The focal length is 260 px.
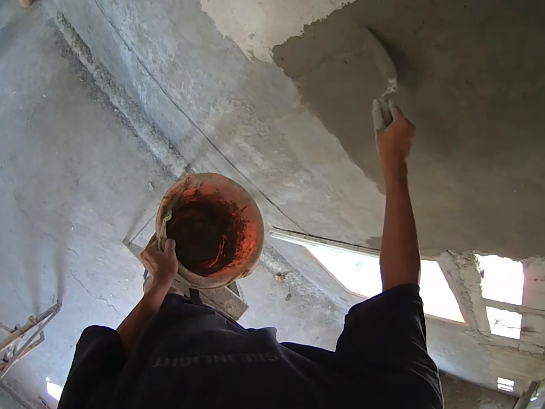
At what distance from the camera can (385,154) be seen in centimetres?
43.4

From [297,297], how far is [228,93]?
2653 mm

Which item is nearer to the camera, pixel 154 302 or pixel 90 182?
pixel 154 302

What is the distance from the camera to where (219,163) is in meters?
1.738

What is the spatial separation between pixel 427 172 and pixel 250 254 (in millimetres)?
536

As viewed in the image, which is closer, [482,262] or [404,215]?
[404,215]

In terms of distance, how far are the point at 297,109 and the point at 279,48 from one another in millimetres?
218

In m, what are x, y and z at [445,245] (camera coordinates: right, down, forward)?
(0.620, 0.158, 0.779)

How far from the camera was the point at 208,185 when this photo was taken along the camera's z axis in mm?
683

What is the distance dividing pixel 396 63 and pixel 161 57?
1.152 metres

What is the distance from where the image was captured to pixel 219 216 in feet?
2.553

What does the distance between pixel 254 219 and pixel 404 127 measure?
46.4cm

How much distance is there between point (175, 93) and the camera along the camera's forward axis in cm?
131.3

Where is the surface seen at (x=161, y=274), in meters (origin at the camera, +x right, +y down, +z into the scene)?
(-0.238, 0.152, 0.511)

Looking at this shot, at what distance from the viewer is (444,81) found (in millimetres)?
376

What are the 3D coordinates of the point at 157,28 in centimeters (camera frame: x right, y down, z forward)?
(-52.2, -77.6, 88.7)

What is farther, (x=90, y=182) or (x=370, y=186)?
(x=90, y=182)

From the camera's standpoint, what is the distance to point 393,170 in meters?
0.426

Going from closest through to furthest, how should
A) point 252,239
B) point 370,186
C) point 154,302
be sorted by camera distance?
point 154,302
point 252,239
point 370,186

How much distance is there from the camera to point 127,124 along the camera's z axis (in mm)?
2227

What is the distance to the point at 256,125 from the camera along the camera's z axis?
1.049 m

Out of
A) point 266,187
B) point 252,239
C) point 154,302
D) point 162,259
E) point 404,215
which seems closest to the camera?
point 404,215

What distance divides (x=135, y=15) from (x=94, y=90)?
61.29 inches
